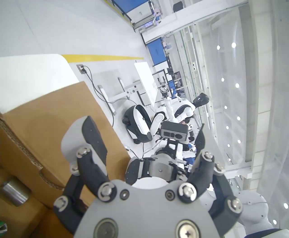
Depth to pixel (x=65, y=23), please. In metres, please. About 1.25 m
1.1 m: is pixel (x=101, y=102) farther than that from the camera? True or false? True
What's the camera's distance to pixel (x=248, y=51), in metres? About 4.68 m
Of pixel (x=189, y=68) and pixel (x=251, y=98), which has the smaller depth? Pixel (x=251, y=98)
Could you work out the distance between pixel (x=189, y=68) and pixel (x=248, y=51), in metres? About 3.01 m
How far away from the viewer does pixel (x=149, y=139) sit, in metres? About 1.94 m
How far from the camera would you say pixel (x=194, y=11) is, in metres? About 4.75 m
